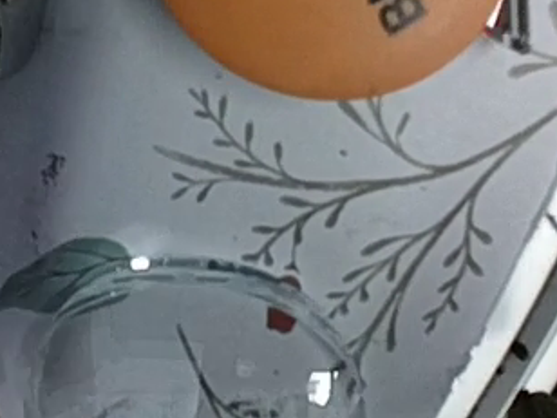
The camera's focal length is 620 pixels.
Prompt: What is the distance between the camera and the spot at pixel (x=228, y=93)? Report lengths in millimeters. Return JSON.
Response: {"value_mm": 89}

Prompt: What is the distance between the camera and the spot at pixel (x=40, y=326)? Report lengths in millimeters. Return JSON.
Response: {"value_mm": 103}

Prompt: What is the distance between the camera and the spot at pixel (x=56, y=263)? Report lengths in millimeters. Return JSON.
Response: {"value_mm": 99}

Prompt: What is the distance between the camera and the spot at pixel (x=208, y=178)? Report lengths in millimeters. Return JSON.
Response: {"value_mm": 94}

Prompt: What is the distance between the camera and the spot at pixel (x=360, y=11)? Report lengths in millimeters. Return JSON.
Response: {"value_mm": 72}

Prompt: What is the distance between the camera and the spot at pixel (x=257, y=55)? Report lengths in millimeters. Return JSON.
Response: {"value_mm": 74}

